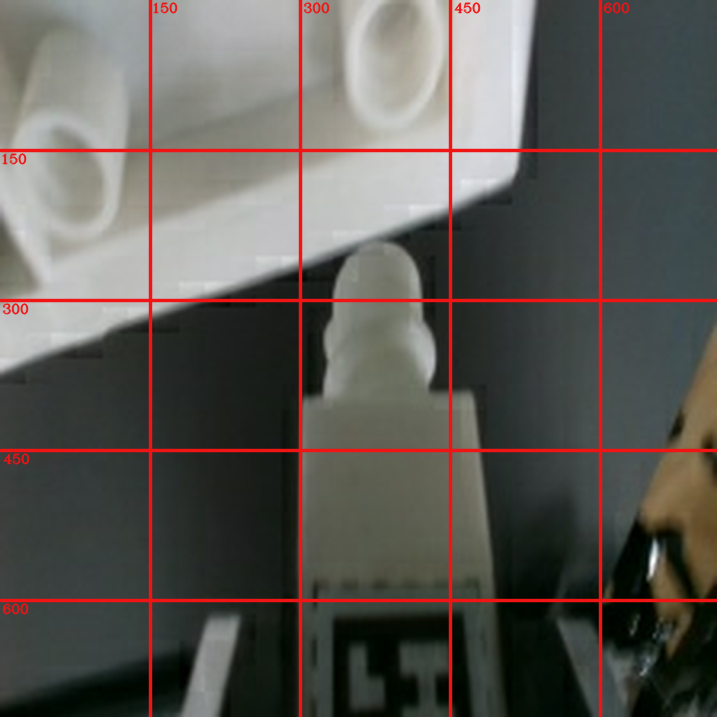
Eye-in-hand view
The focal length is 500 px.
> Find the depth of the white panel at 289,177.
The distance between the lens and the white panel at 289,177 is 18.8 centimeters.
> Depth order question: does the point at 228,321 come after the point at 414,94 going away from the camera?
yes
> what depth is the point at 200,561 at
The scene depth at the point at 200,561 is 38.9 centimeters.
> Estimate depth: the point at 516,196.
The camera is separated from the point at 516,196 by 25.0 centimeters.
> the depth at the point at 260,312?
In camera coordinates, the point at 260,312 has a depth of 26.7 centimeters.
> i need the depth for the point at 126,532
The scene depth at the point at 126,532 is 35.5 centimeters.
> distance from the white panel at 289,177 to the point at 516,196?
A string stretched from the white panel at 289,177 to the point at 516,196 would measure 12.0 centimeters.
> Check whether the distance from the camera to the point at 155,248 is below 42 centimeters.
yes
